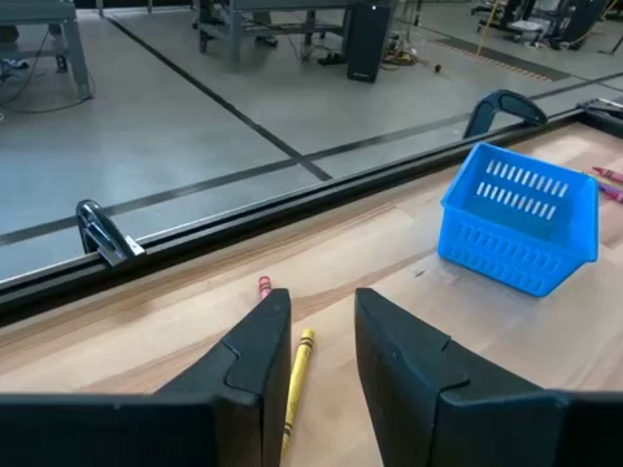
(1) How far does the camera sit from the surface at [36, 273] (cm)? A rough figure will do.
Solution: 28
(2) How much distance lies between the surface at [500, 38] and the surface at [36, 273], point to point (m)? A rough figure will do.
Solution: 6.32
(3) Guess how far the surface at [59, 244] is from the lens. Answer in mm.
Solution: 1549
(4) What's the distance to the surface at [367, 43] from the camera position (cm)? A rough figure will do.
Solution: 349
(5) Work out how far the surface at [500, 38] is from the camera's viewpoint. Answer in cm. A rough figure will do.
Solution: 548
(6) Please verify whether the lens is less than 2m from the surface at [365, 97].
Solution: No.
